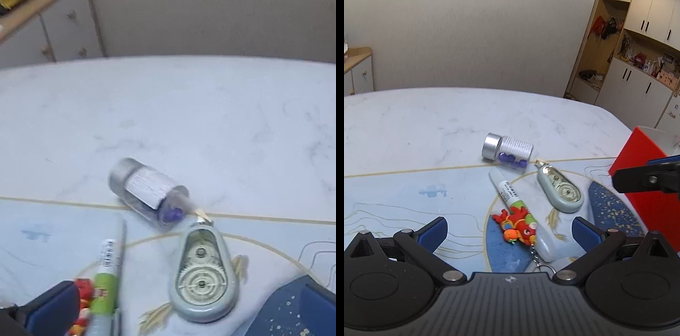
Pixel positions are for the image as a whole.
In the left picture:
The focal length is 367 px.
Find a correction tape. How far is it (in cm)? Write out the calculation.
Position in the image: (204, 278)
Edges: (178, 264), (239, 282)
Span in pixels = √((239 - 178)² + (282 - 264)²) = 64 px
Real span ≈ 4.9 cm
Distance from the camera = focal length × real span / span in pixels = 367 × 4.9 / 64 = 28.1 cm
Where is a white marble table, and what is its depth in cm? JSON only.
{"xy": [224, 111], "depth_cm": 42.9}
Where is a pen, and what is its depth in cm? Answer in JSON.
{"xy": [106, 288], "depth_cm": 26.9}
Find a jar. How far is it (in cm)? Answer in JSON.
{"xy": [148, 192], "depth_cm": 30.3}
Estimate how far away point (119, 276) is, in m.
0.29
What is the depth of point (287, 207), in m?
0.32
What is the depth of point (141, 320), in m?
0.27
